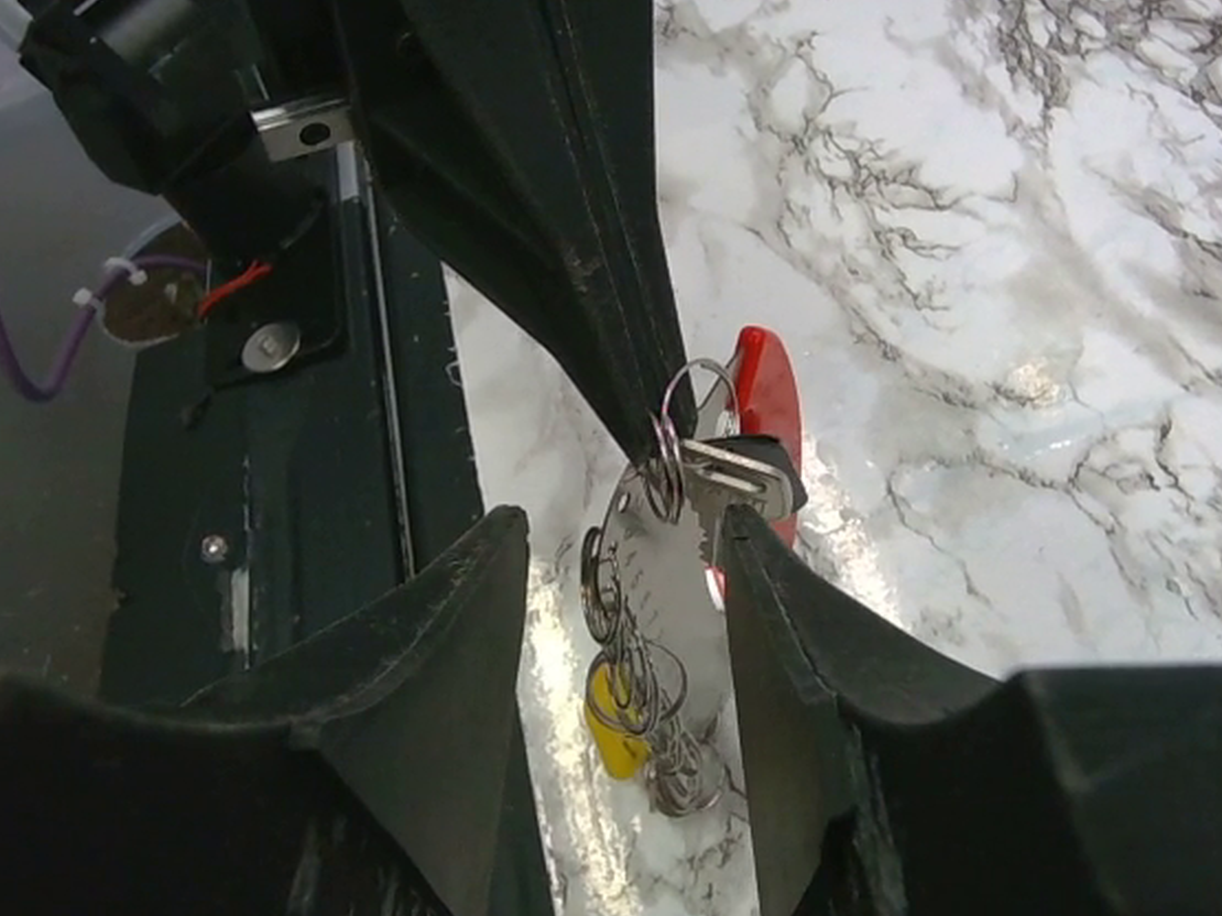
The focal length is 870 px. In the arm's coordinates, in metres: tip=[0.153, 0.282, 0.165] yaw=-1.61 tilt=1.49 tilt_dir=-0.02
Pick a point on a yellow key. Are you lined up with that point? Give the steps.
Yellow key: at (624, 754)
Spot straight below the gripper: (643, 567)
Error right in the picture: about -0.035 m
Error up in the picture: about -0.001 m
Picture right, in the arm's axes = (cos(yaw), sin(yaw)) = (cos(-1.61), sin(-1.61)) = (-0.039, -0.999)
Picture up, in the arm's axes = (-sin(yaw), cos(yaw)) = (0.999, -0.039)
Move = error right * picture right + error up * picture up = -0.035 * (-0.039, -0.999) + (-0.001) * (0.999, -0.039) = (0.000, 0.035) m
Target = tip + move = (0.153, 0.282) + (0.000, 0.035) = (0.153, 0.317) m
Distance to move = sqrt(0.000^2 + 0.035^2) = 0.035 m
Lined up (within 0.02 m)? 0.035 >= 0.02, so no
